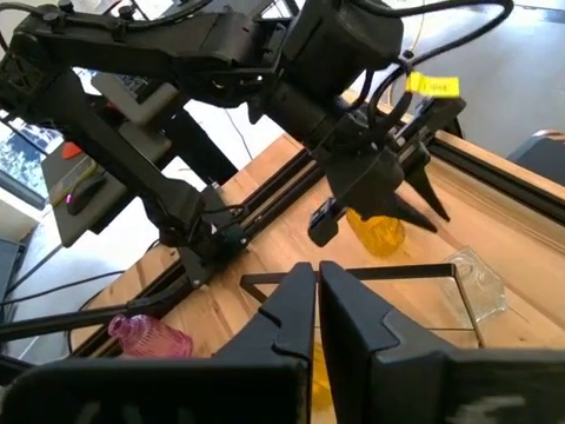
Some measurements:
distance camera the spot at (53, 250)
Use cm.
282.6 cm
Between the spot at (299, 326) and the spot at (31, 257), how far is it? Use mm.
3524 mm
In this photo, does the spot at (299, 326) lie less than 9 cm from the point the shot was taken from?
yes
